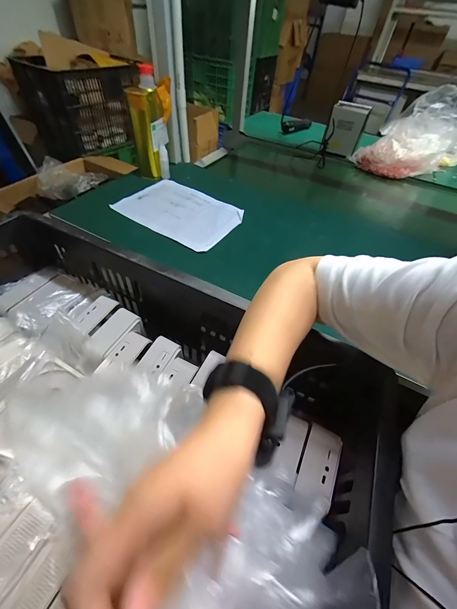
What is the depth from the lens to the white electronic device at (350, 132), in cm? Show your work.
Edge pixels: (355, 103), (338, 156)
Physical size across the view ≈ 20.3 cm
Size in the image = √((355 − 338)² + (156 − 103)²) = 56 px
Focal length ≈ 260 px
Distance = focal length × physical size ÷ size in the image = 260 × 20.3 ÷ 56 = 94.2 cm
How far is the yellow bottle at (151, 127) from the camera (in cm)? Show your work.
Edge pixels: (148, 63), (148, 177)
Physical size across the view ≈ 31.6 cm
Size in the image = 177 − 63 = 114 px
Distance = focal length × physical size ÷ size in the image = 260 × 31.6 ÷ 114 = 72.1 cm
